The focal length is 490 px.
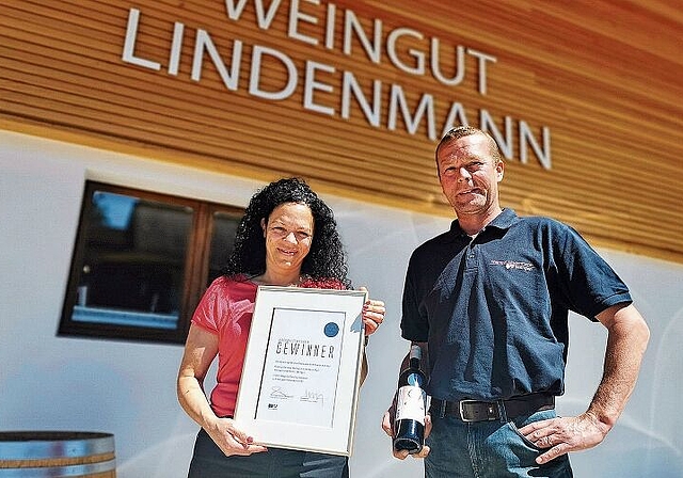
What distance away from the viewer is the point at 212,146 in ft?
10.4

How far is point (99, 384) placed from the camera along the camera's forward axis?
2.73 m

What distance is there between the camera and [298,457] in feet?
5.04

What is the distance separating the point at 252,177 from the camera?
3.27m

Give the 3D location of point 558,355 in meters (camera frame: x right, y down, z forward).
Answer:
(0.64, 0.34, 1.44)

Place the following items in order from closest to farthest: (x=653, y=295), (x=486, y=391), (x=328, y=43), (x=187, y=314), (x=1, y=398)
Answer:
(x=486, y=391) → (x=1, y=398) → (x=187, y=314) → (x=328, y=43) → (x=653, y=295)

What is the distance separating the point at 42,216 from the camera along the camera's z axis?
2768 millimetres

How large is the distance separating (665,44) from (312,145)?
4.04m

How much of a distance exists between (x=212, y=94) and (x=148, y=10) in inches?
27.5

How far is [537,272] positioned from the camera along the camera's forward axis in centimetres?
149

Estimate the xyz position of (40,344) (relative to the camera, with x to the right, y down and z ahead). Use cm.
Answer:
(-163, 57, 265)

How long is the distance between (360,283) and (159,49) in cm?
207

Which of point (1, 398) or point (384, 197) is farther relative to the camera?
point (384, 197)

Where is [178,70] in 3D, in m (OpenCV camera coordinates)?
(-1.07, -1.11, 3.23)

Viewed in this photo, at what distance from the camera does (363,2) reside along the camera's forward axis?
3969 millimetres

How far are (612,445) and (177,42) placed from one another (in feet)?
14.8

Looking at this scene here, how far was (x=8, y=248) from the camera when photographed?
2674 mm

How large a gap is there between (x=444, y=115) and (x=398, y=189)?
2.75 feet

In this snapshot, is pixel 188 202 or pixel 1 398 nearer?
pixel 1 398

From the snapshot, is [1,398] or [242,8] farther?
[242,8]

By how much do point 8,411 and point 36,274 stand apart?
2.34 ft

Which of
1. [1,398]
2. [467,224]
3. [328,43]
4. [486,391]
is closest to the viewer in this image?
[486,391]

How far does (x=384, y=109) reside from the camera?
12.5 feet
